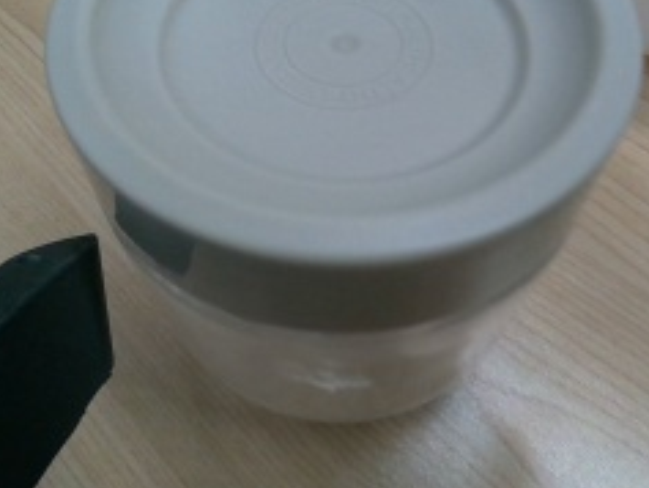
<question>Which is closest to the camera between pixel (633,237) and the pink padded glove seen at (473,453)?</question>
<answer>I can't spot any pink padded glove.</answer>
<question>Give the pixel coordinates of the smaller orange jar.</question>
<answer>I can't tell, because I don't see any smaller orange jar.</answer>
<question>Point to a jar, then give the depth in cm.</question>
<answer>(346,58), 8.3 cm</answer>
